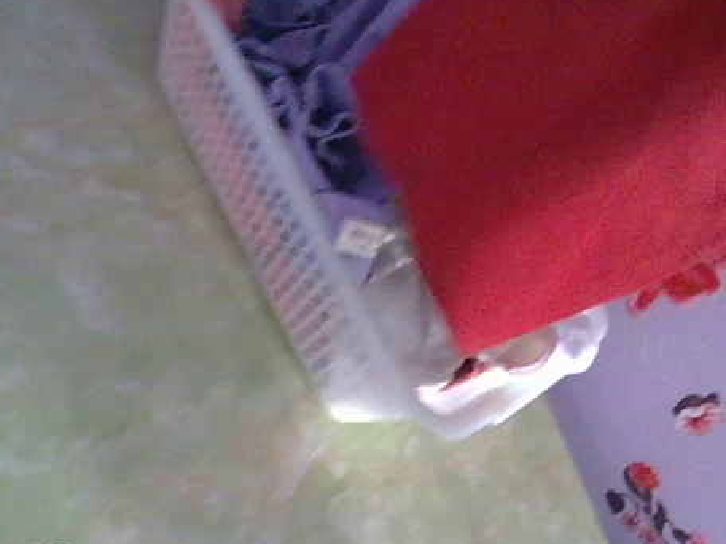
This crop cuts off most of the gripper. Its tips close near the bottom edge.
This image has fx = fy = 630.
Input: How far are the tips of the gripper jaws from the lavender shirt at pixel x=314, y=46?
Output: 36.6 cm
